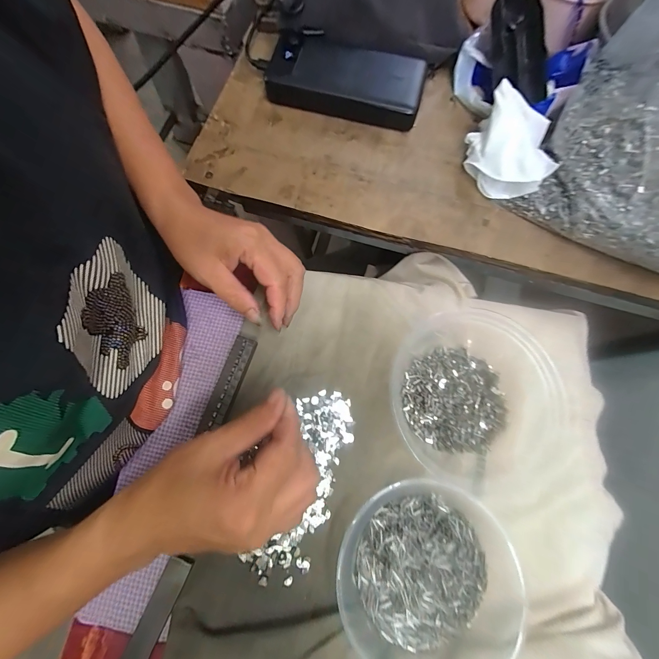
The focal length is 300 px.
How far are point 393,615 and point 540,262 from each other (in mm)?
306

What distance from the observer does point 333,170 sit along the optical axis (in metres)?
0.301

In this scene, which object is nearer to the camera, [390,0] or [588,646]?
[588,646]

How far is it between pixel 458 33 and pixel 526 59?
2.93 inches

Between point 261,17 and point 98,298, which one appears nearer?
point 98,298

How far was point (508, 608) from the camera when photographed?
231 mm

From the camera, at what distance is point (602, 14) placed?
0.283 meters

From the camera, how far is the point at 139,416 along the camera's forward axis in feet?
0.809

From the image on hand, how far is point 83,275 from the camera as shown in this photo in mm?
186

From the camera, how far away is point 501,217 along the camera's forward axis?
0.290 metres

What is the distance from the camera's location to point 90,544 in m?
0.168

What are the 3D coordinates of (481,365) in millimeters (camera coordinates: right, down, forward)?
(138, 33, 275)

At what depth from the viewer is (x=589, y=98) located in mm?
250

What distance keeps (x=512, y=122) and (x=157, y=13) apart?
1.747 ft

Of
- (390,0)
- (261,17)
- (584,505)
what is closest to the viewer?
(584,505)

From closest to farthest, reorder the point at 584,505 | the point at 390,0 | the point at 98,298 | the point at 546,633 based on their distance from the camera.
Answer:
the point at 98,298, the point at 546,633, the point at 584,505, the point at 390,0

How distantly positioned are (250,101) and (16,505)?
407 millimetres

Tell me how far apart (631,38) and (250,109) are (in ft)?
1.057

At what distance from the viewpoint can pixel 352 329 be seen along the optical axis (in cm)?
28.2

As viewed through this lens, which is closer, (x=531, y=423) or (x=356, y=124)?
(x=531, y=423)

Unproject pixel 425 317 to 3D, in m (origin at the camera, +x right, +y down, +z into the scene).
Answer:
(0.092, -0.012, 0.290)

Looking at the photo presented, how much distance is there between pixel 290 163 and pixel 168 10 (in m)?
0.376

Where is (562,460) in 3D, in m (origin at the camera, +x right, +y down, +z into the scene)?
(0.205, 0.116, 0.267)
